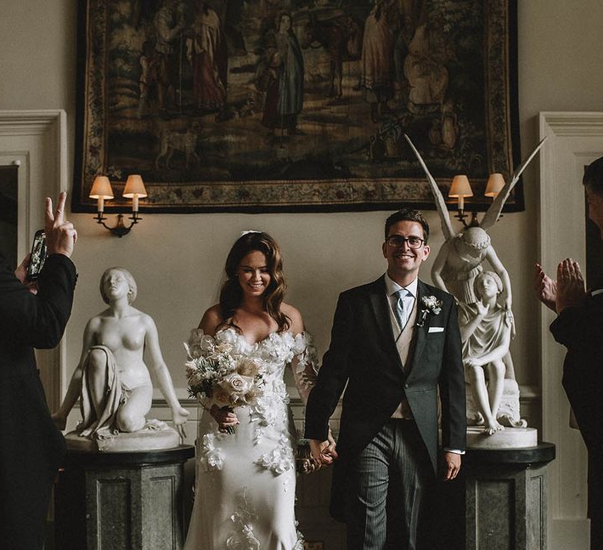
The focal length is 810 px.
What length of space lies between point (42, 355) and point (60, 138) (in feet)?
5.41

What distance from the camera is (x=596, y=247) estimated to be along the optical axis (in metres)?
6.12

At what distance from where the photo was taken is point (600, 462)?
2.49m

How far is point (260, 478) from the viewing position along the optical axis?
4.36 metres

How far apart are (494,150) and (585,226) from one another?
90 centimetres

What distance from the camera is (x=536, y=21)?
6193 mm

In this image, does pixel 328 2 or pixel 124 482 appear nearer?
pixel 124 482

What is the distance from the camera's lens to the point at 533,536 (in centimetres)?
502

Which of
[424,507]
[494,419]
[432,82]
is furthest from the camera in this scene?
[432,82]

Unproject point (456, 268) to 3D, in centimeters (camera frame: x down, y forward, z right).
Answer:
(-5, 538, 103)

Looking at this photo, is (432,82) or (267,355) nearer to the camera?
(267,355)

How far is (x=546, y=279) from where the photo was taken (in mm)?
2999

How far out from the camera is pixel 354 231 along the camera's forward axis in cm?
612

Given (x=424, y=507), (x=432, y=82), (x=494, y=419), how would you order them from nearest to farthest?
(x=424, y=507) < (x=494, y=419) < (x=432, y=82)

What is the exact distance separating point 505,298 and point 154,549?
2.73 m

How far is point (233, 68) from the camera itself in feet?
20.3

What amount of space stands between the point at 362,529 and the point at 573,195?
325 centimetres

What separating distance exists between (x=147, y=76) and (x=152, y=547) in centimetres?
343

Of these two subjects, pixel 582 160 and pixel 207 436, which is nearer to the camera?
pixel 207 436

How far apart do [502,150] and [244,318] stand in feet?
8.55

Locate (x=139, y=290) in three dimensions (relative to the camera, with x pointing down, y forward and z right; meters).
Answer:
(0.12, 6.16, -1.22)

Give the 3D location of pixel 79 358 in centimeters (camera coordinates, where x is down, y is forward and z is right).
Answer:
(63, 616, -168)

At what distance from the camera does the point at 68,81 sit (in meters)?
6.26
